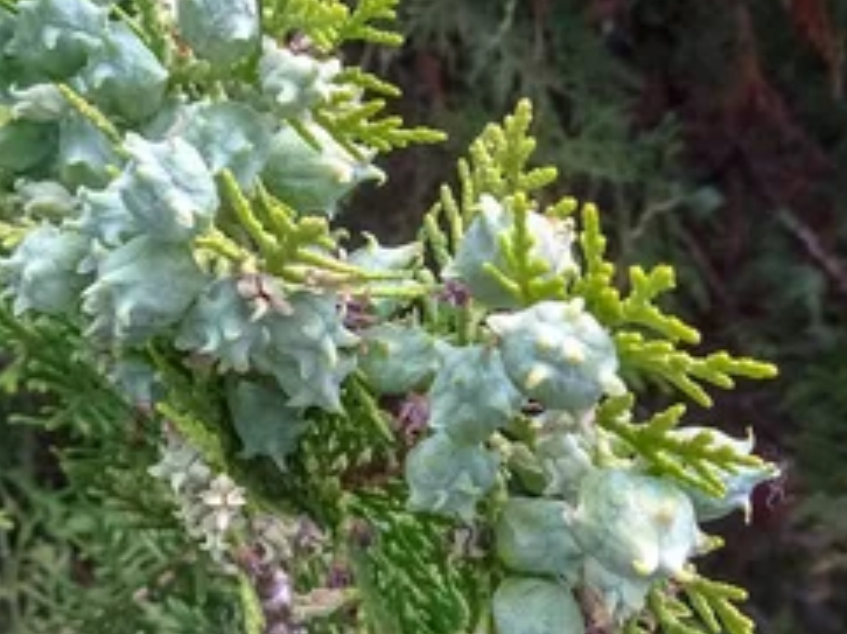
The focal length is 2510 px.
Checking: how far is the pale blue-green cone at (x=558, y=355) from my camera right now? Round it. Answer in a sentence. It's 29 cm away.
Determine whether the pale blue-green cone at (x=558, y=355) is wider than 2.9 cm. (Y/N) N
